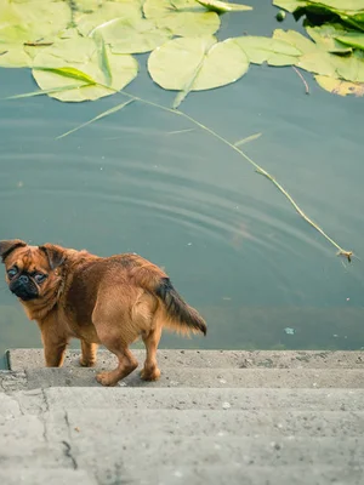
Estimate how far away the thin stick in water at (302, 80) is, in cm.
782.0
